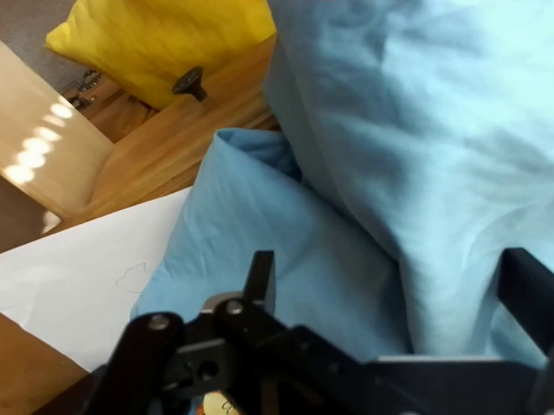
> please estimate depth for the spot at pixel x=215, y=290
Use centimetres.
That's 24.8 centimetres.
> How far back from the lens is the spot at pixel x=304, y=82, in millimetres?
Close to 160 millimetres.
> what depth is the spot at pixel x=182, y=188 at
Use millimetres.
The camera is 292 millimetres from the spot at pixel x=182, y=188.
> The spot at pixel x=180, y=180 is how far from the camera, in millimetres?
289 millimetres or so.
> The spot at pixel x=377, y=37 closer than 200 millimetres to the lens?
yep
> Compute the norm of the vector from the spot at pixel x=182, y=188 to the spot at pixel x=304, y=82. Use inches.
They're about 6.1 inches apart.
